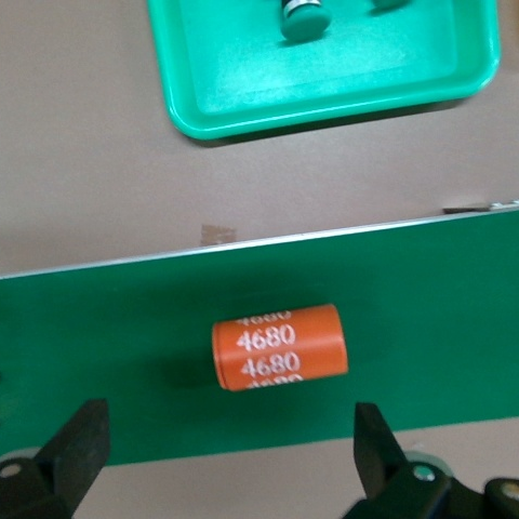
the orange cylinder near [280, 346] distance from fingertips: 3.0 in
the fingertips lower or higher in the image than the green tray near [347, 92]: lower
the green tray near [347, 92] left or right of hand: right
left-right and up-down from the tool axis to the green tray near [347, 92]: 3.2 in right and 6.9 in up
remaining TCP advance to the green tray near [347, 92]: 7.5 in
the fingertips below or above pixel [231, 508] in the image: above
